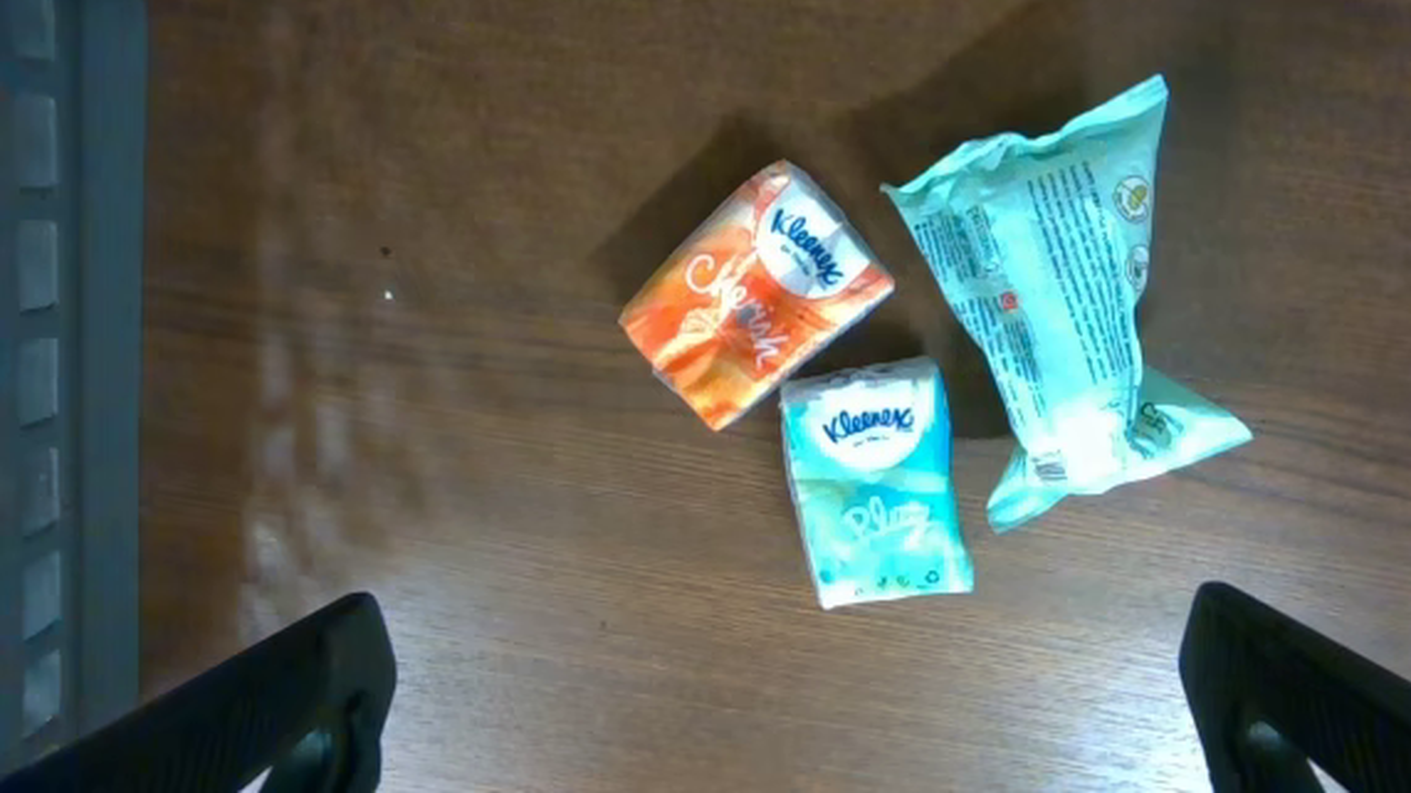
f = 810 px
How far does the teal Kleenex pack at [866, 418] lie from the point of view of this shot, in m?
0.251
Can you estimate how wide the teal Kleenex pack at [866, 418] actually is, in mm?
50
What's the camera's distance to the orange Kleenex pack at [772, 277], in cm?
25.1
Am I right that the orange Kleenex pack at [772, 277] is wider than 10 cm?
No
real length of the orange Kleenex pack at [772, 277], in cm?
7.8
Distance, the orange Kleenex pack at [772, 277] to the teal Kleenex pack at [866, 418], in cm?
5.3
